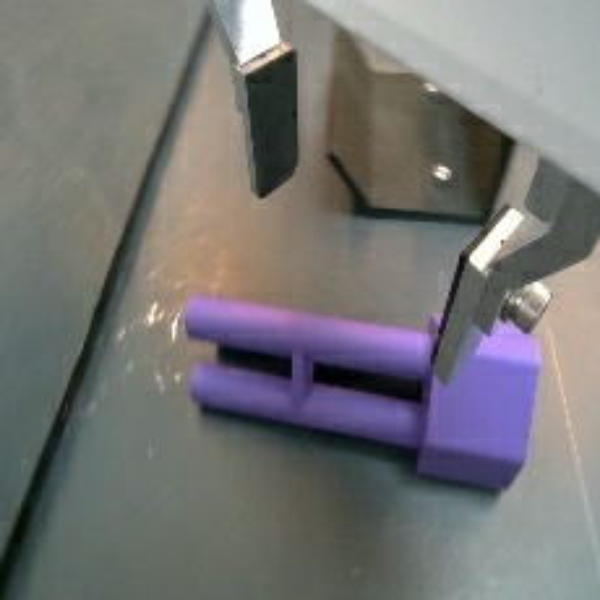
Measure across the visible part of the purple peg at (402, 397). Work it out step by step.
True size ≈ 14.8 cm
Endpoints: (195, 375), (532, 411)
Size in the image = √((532 - 195)² + (411 - 375)²) = 339 px
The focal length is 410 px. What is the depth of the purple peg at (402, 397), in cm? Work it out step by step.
Distance = focal length × true size / size in the image = 410 × 14.8 / 339 = 17.9 cm
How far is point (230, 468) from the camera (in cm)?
19.1
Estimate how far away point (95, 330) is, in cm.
22.2
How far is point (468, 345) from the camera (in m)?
0.123
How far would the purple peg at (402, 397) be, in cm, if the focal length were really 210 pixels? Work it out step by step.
Distance = focal length × true size / size in the image = 210 × 14.8 / 339 = 9.2 cm
